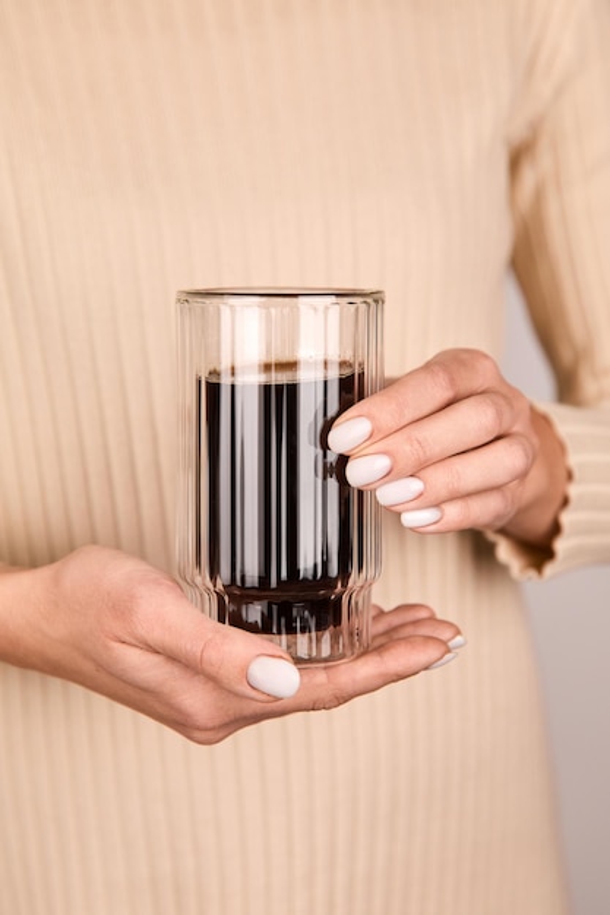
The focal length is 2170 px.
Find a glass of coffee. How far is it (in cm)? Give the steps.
Position in the image: (277, 464)
Opposite edges: (265, 291), (297, 662)
Apparent span = √((297 − 265)² + (662 − 291)²) = 372 px
True span ≈ 14.3 cm
Depth = focal length × true span / apparent span = 2170 × 14.3 / 372 = 83.4 cm
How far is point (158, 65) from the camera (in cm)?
99.2
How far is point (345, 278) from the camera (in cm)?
101.7
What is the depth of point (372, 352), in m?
0.854
